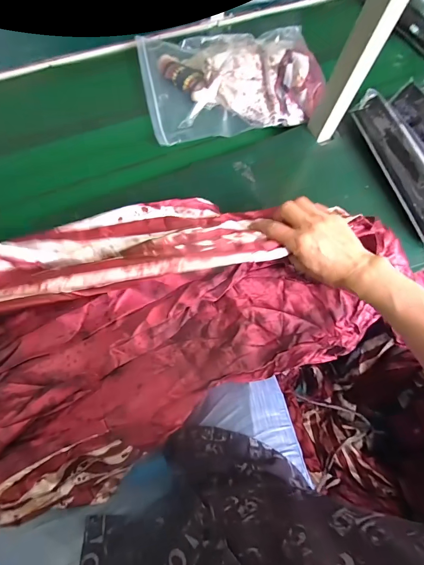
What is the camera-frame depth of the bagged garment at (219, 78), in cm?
66.0
